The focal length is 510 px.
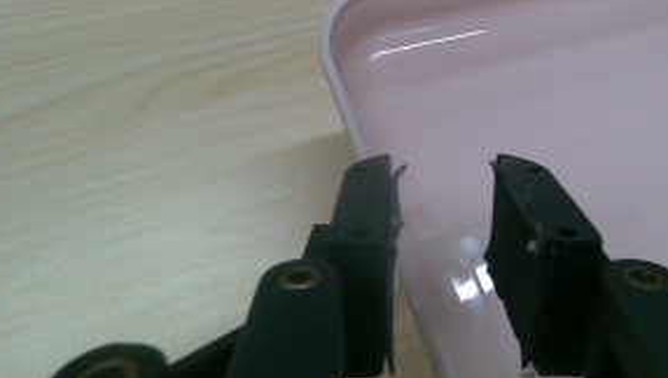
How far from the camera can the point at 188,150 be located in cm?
23.1

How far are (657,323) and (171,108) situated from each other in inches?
8.43

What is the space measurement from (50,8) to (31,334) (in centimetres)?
14.0

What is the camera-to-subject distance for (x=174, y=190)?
227 millimetres

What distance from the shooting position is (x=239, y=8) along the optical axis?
0.247 m

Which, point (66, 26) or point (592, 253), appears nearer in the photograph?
point (592, 253)

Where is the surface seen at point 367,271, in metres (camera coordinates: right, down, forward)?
(0.005, 0.013, 0.078)

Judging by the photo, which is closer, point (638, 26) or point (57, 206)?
point (638, 26)

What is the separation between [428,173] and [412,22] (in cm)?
5.6

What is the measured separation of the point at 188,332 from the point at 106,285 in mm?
38

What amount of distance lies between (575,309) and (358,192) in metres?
0.041

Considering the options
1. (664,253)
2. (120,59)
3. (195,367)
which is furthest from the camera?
(120,59)

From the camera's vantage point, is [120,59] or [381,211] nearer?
[381,211]

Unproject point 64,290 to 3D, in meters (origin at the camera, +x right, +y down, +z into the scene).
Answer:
(-0.105, 0.040, 0.215)

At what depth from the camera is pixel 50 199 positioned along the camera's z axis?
8.72 inches

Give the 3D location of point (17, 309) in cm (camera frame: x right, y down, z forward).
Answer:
(-12.0, 4.6, 21.2)

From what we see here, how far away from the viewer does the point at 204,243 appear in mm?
223

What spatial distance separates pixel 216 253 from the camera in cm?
22.3

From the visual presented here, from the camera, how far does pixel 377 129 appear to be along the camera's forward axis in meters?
0.180

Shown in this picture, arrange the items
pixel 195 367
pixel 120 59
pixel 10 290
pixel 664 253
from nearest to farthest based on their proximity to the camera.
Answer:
pixel 195 367 < pixel 664 253 < pixel 10 290 < pixel 120 59

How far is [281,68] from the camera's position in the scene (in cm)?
24.3

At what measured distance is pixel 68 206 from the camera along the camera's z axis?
22.2cm

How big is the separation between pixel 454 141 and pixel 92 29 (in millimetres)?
171
